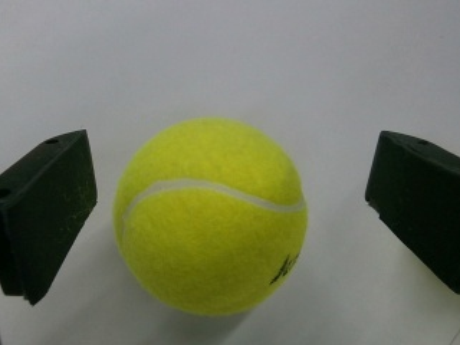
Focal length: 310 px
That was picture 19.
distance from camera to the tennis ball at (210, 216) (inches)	3.2
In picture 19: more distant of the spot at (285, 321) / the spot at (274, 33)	spot at (274, 33)
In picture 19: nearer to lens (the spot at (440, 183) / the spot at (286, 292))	spot at (440, 183)
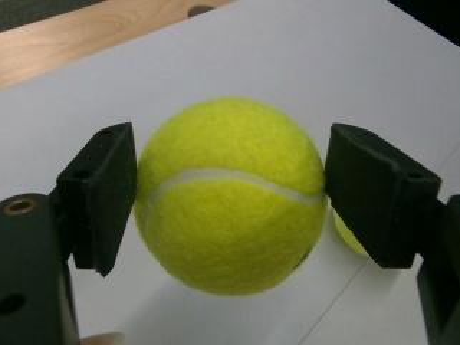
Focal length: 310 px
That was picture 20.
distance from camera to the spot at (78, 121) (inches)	10.0
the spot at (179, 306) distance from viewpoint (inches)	7.7
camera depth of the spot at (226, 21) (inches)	14.6
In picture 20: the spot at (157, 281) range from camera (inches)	7.9
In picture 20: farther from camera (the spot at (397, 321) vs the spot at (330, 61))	spot at (330, 61)
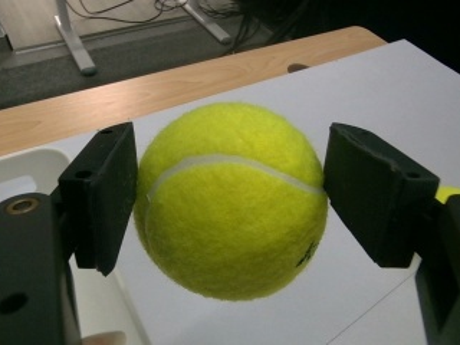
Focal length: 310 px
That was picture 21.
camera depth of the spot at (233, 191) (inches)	2.9
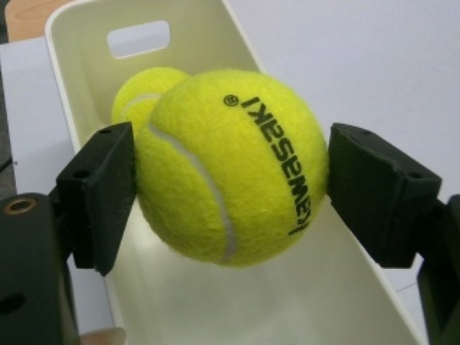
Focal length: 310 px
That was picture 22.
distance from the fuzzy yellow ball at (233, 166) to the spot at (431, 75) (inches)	11.7
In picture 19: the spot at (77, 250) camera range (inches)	5.0
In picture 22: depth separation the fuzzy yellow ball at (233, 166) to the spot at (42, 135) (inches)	6.2
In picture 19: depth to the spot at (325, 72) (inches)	7.4
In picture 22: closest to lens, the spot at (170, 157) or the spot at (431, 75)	spot at (170, 157)
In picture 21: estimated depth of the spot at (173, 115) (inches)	15.3
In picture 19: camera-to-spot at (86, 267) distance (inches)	4.9
